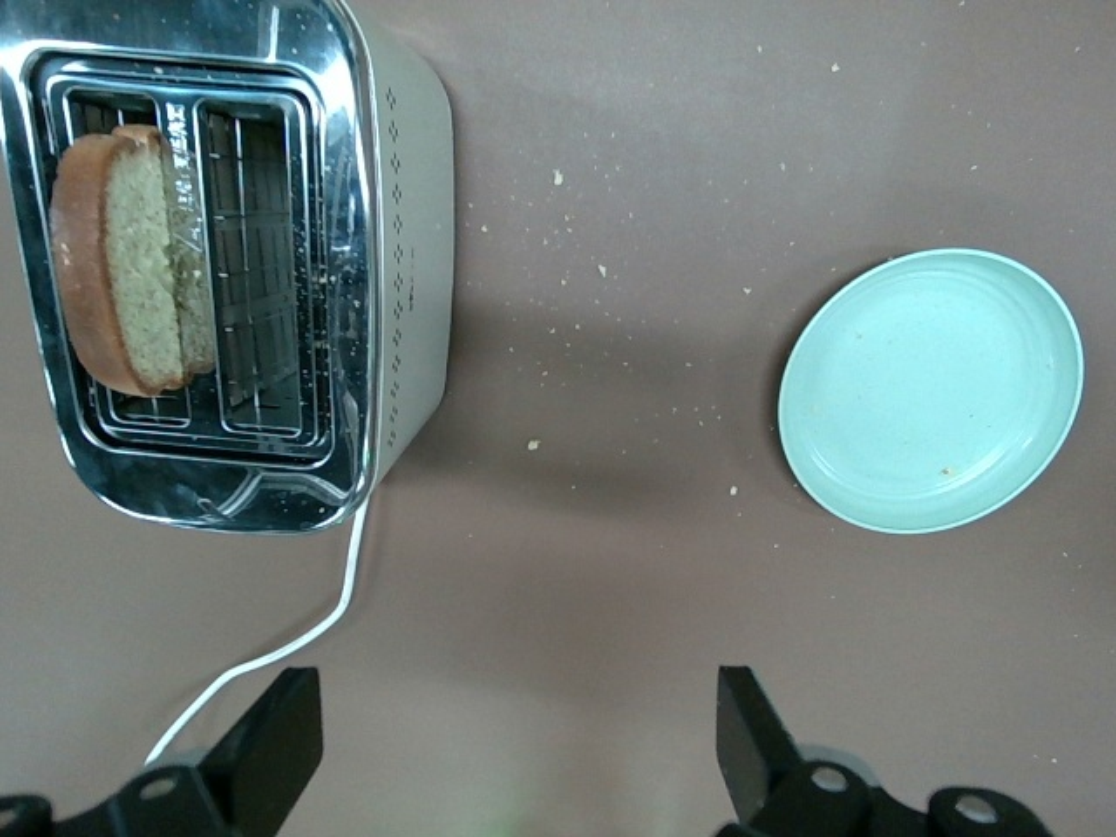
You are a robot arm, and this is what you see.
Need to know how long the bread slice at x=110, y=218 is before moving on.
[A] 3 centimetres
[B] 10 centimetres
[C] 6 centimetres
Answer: B
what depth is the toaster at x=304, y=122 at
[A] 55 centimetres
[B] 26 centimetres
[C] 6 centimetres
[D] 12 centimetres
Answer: B
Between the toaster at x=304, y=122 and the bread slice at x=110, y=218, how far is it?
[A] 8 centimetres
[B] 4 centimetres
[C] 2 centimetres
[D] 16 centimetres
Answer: A
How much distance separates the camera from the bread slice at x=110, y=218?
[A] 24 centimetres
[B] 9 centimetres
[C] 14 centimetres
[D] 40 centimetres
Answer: A
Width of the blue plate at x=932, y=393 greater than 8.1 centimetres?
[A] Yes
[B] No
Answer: A
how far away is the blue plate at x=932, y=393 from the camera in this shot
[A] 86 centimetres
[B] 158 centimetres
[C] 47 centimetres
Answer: C
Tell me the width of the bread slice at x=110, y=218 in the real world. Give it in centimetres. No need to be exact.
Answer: 4 centimetres.
